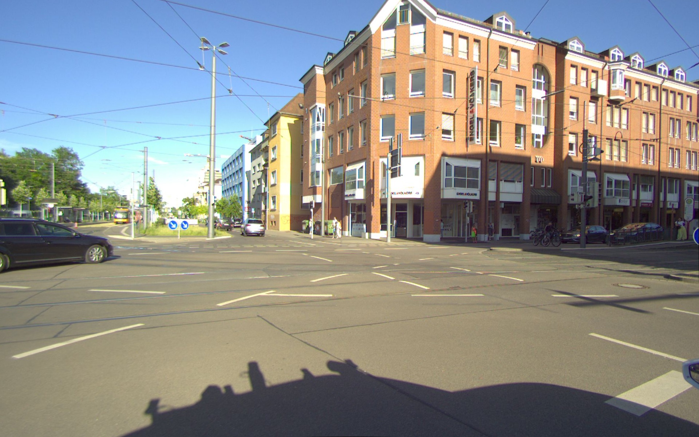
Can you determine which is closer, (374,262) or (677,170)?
(374,262)

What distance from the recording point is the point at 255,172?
229 feet

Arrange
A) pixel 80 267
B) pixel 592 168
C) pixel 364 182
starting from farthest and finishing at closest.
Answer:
1. pixel 592 168
2. pixel 364 182
3. pixel 80 267

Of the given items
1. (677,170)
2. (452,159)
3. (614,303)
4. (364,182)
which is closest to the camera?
(614,303)

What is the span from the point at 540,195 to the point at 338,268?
2913 centimetres

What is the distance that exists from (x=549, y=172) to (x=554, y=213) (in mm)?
7260

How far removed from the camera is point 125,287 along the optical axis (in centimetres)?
749

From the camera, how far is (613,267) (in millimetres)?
11244

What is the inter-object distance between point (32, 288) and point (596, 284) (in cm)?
1231

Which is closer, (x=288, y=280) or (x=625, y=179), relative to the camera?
(x=288, y=280)

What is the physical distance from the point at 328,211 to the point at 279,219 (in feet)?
42.0

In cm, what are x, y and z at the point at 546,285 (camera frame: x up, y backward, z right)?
(-139, -807, 437)

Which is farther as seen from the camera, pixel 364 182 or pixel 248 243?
pixel 364 182

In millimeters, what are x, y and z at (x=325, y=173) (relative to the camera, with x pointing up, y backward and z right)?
(4785, -37480, -2816)

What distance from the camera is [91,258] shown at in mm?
12179

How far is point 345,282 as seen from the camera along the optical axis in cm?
831

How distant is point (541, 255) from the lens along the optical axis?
14.3 metres

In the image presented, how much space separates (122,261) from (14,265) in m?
2.68

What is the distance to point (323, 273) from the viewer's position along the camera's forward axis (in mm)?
9333

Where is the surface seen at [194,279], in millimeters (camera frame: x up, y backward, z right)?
(-1330, -8448, -3723)

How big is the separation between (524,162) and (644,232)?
35.0 ft

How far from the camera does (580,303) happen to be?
643 centimetres

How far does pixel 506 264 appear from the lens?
450 inches
